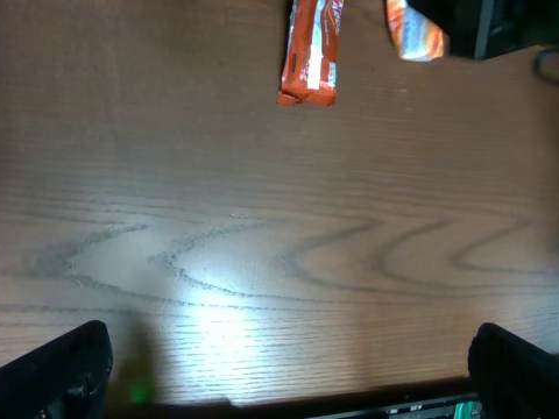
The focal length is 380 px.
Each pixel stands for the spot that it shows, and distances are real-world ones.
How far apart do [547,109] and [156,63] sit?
39.8 cm

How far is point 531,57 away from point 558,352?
37.7 centimetres

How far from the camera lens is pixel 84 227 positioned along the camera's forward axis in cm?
32.3

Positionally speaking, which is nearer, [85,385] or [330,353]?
[85,385]

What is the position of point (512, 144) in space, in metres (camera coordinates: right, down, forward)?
(0.250, -0.069, 0.396)

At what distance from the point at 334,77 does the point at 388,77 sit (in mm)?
68

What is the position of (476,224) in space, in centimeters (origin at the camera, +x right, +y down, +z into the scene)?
(21.8, 1.6, 41.0)

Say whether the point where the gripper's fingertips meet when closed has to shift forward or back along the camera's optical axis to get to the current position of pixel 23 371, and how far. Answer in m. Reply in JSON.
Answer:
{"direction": "back", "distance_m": 0.027}

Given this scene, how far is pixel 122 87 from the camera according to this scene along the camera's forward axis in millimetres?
304

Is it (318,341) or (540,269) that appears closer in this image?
(318,341)

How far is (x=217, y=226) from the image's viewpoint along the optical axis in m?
0.348

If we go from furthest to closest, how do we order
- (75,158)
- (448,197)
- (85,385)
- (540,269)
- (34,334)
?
(540,269)
(448,197)
(34,334)
(75,158)
(85,385)

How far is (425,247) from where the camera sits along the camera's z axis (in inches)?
15.84

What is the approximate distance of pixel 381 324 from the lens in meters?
0.413

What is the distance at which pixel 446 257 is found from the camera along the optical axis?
16.20 inches

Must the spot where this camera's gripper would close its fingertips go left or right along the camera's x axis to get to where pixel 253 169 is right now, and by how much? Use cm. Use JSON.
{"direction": "left", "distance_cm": 2.5}

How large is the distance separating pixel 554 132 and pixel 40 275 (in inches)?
20.94

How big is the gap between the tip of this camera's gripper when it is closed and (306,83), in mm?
257

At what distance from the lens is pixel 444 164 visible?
384mm

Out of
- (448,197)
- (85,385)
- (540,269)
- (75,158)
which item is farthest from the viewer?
(540,269)

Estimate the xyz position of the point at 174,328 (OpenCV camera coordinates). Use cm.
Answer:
(-10.0, 11.4, 36.2)

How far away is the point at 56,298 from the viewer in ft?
1.087

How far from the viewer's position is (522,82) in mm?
382

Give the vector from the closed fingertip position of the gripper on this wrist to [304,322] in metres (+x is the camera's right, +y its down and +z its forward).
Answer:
(0.025, 0.084, 0.296)

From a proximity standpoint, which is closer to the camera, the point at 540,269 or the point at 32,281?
the point at 32,281

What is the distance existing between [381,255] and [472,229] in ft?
0.362

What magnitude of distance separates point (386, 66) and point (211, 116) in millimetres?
167
